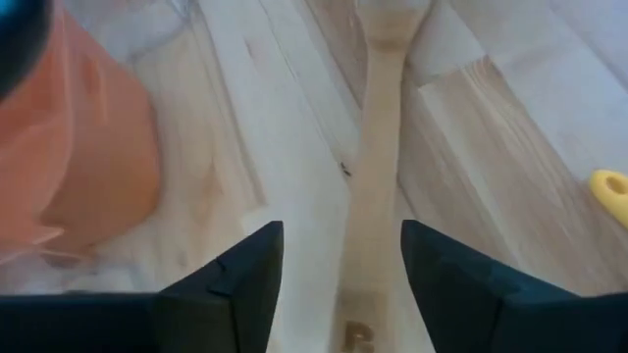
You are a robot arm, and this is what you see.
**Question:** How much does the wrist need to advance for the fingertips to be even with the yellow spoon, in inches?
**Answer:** 1.6 inches.

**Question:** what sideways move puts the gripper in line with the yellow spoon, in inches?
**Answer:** Right 5.0 inches.

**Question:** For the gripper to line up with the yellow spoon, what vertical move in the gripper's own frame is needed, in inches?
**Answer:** Up 0.2 inches.

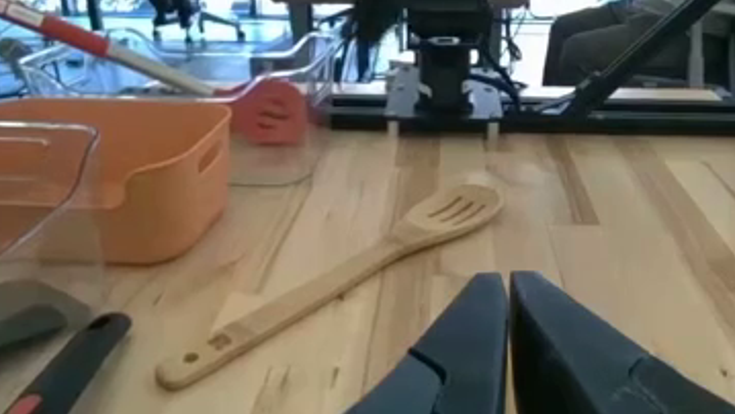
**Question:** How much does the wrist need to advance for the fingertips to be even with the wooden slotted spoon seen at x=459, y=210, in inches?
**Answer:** 16.0 inches.

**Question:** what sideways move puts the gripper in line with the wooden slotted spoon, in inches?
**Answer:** Left 0.1 inches.

